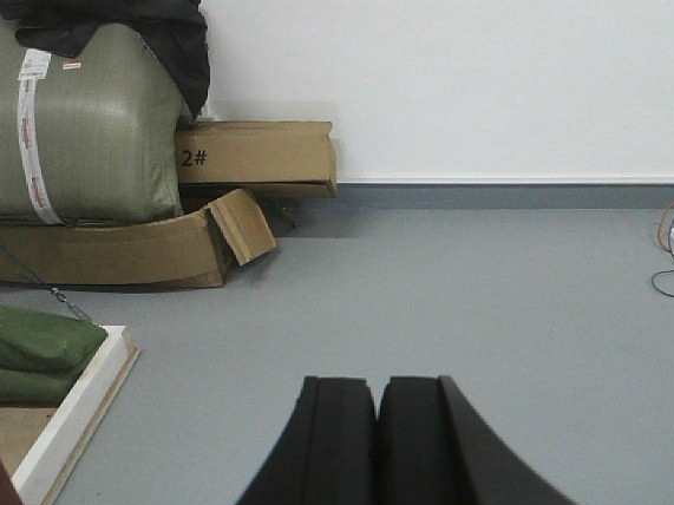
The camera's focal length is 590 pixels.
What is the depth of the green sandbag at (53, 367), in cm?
135.9
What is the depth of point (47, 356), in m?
1.290
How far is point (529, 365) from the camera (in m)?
1.484
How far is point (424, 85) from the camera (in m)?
1.998
